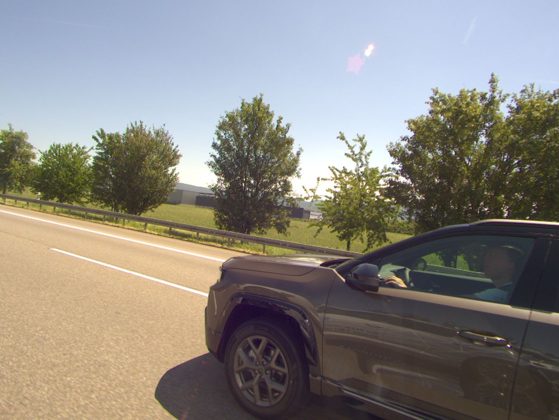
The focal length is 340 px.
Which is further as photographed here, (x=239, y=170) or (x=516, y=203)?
(x=239, y=170)

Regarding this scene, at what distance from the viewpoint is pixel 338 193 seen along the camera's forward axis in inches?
741

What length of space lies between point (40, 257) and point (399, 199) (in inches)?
555

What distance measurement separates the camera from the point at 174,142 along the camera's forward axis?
26.9m

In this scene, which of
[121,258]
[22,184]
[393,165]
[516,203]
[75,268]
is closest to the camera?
[75,268]

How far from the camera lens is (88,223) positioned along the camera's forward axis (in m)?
20.1

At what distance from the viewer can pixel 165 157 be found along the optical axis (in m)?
26.8

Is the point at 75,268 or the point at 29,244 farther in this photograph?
the point at 29,244

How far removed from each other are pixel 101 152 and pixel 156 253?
19058mm

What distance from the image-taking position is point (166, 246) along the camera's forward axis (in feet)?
44.3

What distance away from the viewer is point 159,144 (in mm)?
27596

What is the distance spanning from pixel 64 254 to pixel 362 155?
1474 cm

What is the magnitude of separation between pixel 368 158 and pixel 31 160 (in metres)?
41.0

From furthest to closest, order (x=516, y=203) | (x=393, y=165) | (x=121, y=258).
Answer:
(x=393, y=165), (x=516, y=203), (x=121, y=258)

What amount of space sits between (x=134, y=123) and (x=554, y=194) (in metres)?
24.3

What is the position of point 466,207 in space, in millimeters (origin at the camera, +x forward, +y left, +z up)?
(15786, -8528, 98)

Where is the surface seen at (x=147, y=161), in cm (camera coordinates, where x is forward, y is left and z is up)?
(2465, 940, 332)

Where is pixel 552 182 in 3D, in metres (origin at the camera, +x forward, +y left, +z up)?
(13.38, -10.48, 1.02)

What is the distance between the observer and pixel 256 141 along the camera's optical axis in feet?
63.1

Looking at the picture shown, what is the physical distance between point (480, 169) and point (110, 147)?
2462 centimetres

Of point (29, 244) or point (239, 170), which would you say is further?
point (239, 170)

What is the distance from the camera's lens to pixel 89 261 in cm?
803

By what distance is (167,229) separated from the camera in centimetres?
2204
